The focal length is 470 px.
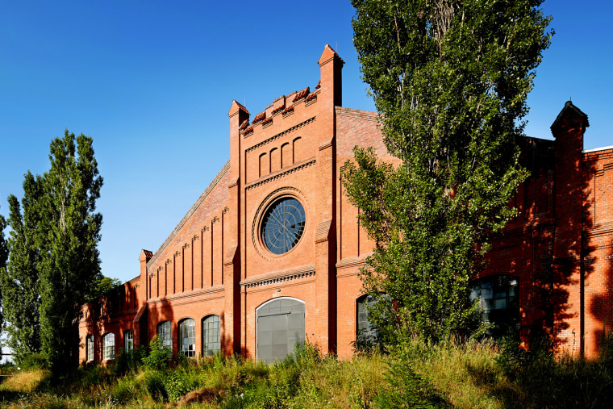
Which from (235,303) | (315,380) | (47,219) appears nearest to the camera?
(315,380)

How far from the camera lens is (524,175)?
40.9ft

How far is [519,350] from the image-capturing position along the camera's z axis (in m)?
10.7

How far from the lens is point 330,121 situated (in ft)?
64.6

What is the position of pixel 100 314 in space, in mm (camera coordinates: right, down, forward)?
(-13451, 7160, 30797)

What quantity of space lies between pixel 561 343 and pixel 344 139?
10.5m

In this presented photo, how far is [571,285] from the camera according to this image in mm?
13000

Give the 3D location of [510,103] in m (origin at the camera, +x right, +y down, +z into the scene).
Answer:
(5.61, -2.77, 12.95)

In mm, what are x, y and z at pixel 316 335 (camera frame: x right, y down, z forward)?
(391, 5094, 18281)

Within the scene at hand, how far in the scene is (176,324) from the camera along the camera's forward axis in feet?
83.8

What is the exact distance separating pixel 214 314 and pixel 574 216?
16714 mm

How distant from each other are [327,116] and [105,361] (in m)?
21.7

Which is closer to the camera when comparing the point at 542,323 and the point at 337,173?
the point at 542,323

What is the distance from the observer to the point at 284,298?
2039 centimetres

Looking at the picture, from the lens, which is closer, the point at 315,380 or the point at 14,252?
the point at 315,380

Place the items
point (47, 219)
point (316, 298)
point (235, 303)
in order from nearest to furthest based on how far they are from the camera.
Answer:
point (316, 298), point (235, 303), point (47, 219)

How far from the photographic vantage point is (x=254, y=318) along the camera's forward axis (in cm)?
2161

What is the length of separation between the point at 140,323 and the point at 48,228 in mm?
7605

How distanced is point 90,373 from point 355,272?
48.0 ft

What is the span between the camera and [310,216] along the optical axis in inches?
786

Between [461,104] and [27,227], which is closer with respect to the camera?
[461,104]

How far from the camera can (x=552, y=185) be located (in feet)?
45.0

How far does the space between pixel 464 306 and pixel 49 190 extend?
24530 millimetres
